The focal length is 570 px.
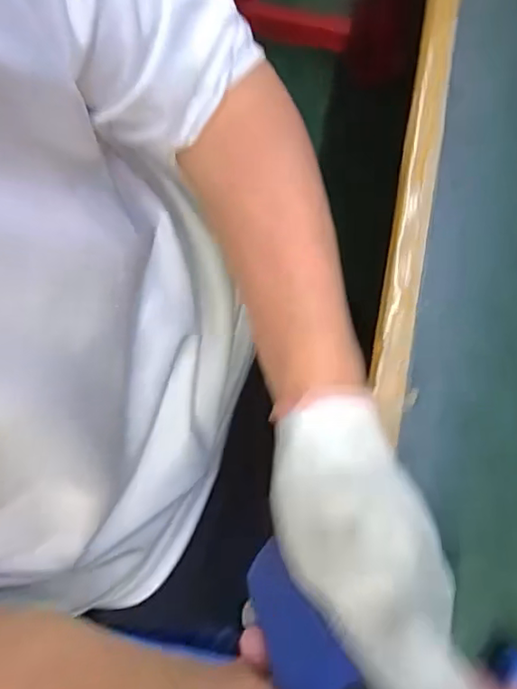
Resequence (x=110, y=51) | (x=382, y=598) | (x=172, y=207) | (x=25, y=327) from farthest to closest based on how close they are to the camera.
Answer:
(x=172, y=207) → (x=25, y=327) → (x=110, y=51) → (x=382, y=598)

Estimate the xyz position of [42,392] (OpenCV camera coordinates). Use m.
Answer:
(-0.101, 0.017, 0.302)

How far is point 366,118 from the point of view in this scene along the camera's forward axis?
3.711ft

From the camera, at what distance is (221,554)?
18.06 inches

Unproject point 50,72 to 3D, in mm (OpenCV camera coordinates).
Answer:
(-80, -108, 215)

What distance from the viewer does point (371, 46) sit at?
1004 mm

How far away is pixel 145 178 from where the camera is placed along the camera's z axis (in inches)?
11.99

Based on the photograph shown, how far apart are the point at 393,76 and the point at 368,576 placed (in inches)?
41.83

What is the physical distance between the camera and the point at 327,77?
108.8 cm

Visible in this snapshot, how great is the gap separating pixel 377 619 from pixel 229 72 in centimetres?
24.4

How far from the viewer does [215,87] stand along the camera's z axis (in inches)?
10.76

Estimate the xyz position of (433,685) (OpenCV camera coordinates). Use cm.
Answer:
(5.6, 10.1, 19.5)

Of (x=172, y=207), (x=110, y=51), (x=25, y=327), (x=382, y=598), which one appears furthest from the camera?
(x=172, y=207)

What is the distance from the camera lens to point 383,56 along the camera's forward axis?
1.016m

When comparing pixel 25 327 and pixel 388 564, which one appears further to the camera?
pixel 25 327

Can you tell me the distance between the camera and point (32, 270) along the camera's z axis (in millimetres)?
255

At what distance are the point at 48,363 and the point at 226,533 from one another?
0.224 meters

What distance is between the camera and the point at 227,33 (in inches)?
10.58

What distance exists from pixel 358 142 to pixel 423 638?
3.691 feet

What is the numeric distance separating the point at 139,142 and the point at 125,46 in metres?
0.059

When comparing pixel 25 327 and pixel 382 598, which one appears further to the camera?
pixel 25 327
